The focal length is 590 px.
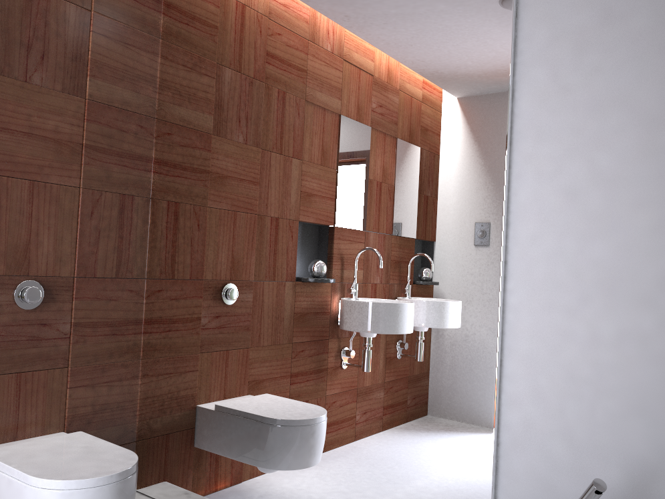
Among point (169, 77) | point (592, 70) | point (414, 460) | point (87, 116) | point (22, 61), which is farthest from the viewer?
point (169, 77)

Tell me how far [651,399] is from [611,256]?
0.32 metres

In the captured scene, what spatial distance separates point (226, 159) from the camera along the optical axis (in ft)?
6.89

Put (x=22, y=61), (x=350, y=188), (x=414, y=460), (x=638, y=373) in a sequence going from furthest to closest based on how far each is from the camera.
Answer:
(x=22, y=61), (x=350, y=188), (x=414, y=460), (x=638, y=373)

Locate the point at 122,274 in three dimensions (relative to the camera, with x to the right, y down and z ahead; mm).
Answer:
(-795, 95, 2249)

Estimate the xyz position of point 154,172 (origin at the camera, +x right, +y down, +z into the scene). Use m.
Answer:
(-0.70, -0.30, 2.34)

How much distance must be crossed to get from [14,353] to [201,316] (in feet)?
2.00

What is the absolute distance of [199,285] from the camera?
2146 mm

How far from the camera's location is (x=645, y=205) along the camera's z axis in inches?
51.9

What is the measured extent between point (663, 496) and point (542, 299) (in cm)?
49

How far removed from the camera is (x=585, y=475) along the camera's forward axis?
53.6 inches

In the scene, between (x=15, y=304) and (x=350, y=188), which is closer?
(x=350, y=188)

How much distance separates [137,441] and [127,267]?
2.23 feet

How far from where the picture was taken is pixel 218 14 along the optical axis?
7.12ft

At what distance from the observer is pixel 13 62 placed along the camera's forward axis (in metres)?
1.92

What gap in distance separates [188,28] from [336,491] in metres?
1.74

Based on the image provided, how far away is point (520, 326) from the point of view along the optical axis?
4.82 ft

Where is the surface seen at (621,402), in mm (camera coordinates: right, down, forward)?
(647, 342, 1325)

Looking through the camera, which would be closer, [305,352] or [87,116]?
[305,352]

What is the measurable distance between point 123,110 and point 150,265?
0.60 metres

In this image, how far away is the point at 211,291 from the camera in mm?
2107

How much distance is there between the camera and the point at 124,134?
7.35ft

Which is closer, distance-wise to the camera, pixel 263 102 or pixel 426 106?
pixel 426 106
